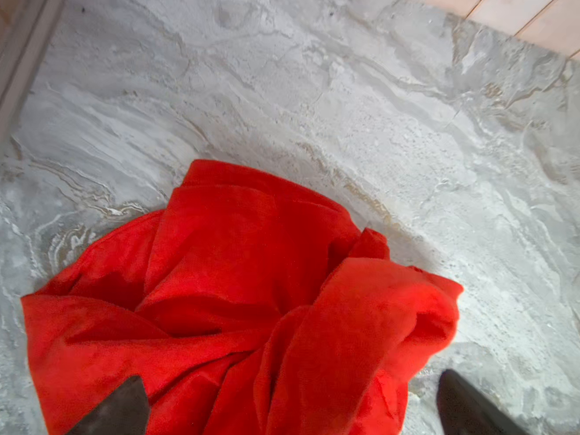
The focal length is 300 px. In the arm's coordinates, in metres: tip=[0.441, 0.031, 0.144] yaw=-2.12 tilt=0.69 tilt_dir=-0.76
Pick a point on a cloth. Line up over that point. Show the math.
Cloth: pixel (239, 297)
Spot straight below the gripper: (263, 338)
Gap right in the image ≈ -0.015 m
Gap up in the image ≈ 0.023 m
Image right, in the arm's axes = (cos(yaw), sin(yaw)) = (cos(-2.12), sin(-2.12)) = (-0.522, -0.853)
Image up, in the arm's axes = (-sin(yaw), cos(yaw)) = (0.853, -0.522)
Move = gap right * image right + gap up * image up = -0.015 * (-0.522, -0.853) + 0.023 * (0.853, -0.522) = (0.027, 0.001) m
New position = tip + move = (0.441, 0.031) + (0.027, 0.001) = (0.468, 0.032) m
Length of the move = sqrt(0.027^2 + 0.001^2) = 0.027 m
Lined up to begin with (within 0.02 m)? 0.027 >= 0.02, so no
